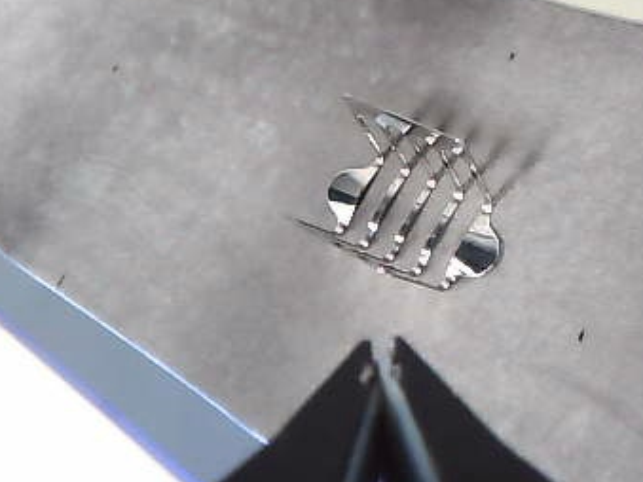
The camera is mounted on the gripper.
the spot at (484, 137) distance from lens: 0.470 m
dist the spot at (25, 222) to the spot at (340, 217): 0.251 m
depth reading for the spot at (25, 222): 0.623 m
